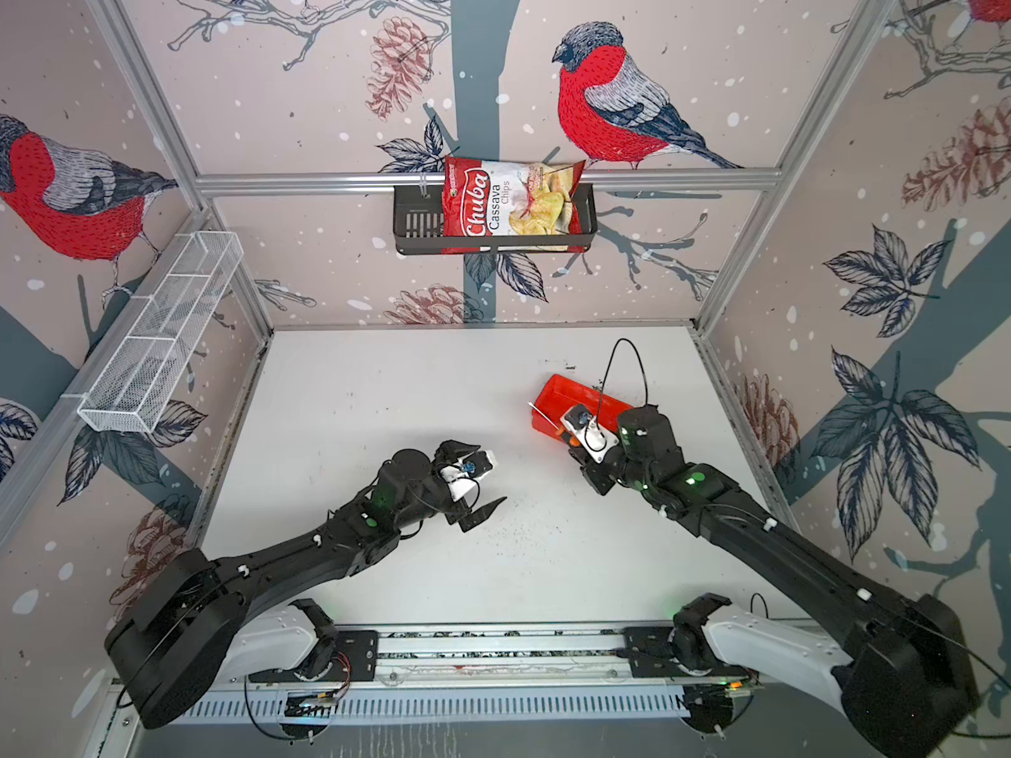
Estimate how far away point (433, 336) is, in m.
1.264
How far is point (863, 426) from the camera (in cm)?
77.4
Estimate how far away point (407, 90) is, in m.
0.850
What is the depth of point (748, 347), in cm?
108.9
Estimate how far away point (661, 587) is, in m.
0.816
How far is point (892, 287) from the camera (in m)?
0.709
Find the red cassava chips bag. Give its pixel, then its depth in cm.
(480, 197), 89.2 cm
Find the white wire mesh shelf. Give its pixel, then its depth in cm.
(160, 329), 79.8 cm
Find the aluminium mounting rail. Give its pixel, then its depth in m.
(538, 655), 0.757 m
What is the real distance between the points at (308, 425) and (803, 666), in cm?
93.0
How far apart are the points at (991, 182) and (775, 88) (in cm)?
39.4
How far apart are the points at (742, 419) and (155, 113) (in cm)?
138.2
